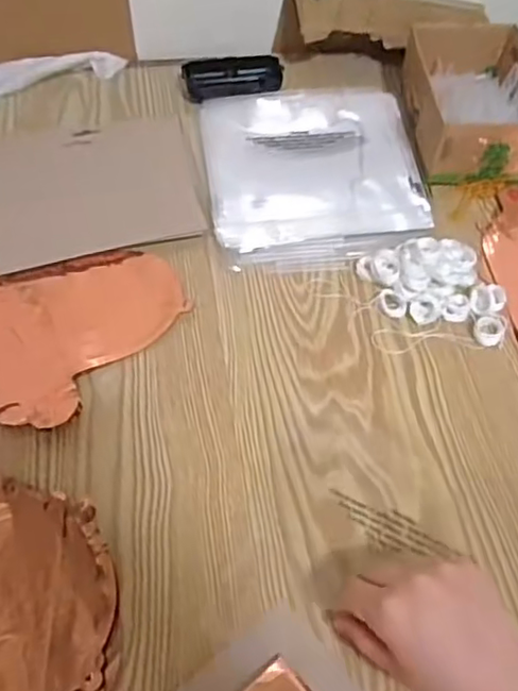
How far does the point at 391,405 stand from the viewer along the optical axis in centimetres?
50.9

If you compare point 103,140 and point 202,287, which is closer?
point 202,287

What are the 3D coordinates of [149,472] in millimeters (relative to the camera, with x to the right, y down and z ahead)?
(-80, 95, 480)

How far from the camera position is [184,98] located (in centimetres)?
73.5

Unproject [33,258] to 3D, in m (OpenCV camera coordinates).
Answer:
(-0.203, -0.078, 0.601)

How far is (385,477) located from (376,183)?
0.314 metres

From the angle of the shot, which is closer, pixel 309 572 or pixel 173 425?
pixel 309 572

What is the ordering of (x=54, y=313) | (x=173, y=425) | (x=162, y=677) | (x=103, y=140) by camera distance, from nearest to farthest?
(x=162, y=677) → (x=173, y=425) → (x=54, y=313) → (x=103, y=140)

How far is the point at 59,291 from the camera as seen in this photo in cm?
57.5

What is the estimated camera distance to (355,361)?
0.532m

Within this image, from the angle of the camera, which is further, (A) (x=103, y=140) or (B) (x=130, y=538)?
(A) (x=103, y=140)

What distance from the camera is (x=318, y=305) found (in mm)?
571

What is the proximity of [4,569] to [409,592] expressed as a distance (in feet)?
0.889

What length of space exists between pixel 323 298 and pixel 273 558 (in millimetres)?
237

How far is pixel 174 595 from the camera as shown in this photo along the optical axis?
1.404 feet

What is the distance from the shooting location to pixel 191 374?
20.81 inches

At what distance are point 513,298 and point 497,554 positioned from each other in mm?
236

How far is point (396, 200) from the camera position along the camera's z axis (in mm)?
617

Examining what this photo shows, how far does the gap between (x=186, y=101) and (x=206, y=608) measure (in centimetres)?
54.6

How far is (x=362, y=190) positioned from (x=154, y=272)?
8.73 inches

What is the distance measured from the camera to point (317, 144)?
681 millimetres

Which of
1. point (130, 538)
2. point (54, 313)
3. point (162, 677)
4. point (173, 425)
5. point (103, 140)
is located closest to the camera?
point (162, 677)

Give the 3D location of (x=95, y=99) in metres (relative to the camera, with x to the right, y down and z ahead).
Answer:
(-0.182, -0.275, 0.742)
